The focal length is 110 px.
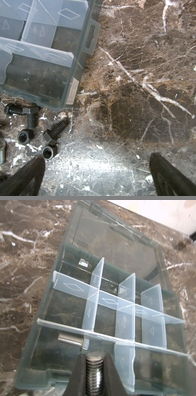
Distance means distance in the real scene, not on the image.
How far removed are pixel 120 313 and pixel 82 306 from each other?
7.9 cm

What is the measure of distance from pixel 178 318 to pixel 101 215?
1.095ft

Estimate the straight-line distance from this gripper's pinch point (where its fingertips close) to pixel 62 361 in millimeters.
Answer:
108

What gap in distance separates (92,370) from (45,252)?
0.222 meters

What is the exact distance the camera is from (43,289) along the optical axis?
0.646 feet

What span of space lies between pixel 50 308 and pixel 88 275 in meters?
0.103

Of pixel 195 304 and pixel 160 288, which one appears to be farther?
pixel 195 304

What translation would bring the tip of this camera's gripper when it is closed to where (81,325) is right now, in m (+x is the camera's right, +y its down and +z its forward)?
(-0.027, -0.003, 0.112)

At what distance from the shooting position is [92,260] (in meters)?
0.217

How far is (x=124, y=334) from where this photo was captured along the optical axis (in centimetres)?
20.2

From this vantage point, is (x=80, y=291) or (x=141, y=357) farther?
(x=141, y=357)

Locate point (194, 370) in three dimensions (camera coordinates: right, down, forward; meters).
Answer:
(0.259, 0.182, 0.306)

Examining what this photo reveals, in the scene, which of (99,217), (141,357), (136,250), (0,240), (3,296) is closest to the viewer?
(3,296)

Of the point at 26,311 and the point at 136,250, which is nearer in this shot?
the point at 26,311

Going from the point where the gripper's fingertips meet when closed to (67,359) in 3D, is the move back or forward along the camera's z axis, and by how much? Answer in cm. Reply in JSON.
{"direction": "forward", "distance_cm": 8.6}

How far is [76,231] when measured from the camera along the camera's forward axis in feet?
0.883

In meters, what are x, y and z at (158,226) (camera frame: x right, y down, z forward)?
(0.253, -0.278, 0.469)

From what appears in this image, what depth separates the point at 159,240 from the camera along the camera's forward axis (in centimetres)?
43.6

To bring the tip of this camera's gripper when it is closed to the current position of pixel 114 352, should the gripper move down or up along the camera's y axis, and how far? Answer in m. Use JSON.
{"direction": "down", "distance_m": 0.049}

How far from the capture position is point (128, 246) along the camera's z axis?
0.339 meters

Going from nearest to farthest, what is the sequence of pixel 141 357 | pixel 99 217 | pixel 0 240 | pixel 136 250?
pixel 0 240 → pixel 141 357 → pixel 99 217 → pixel 136 250

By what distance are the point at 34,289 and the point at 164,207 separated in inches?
22.94

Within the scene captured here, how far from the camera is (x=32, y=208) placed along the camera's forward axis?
0.236 m

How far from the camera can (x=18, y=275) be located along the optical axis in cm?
18.5

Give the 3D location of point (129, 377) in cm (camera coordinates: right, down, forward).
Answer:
(4.7, 11.1, 16.5)

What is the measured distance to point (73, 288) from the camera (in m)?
0.191

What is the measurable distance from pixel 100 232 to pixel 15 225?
19.6 cm
